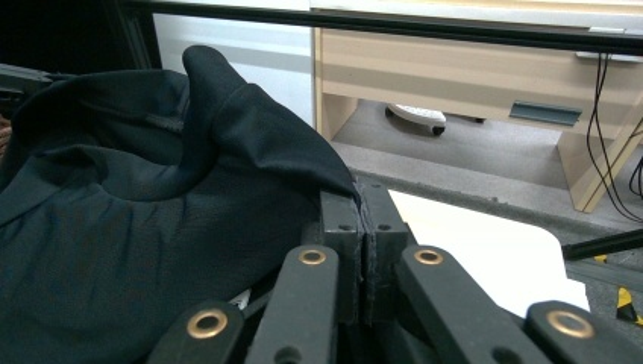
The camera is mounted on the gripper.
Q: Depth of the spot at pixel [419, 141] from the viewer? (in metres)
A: 1.771 m
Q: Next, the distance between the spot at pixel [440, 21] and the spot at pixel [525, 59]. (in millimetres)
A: 425 mm
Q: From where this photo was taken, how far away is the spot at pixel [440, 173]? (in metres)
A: 1.539 m
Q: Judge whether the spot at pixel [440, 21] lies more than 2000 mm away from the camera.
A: no
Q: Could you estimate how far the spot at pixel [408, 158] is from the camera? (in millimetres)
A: 1640 mm
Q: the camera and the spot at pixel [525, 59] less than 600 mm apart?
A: no
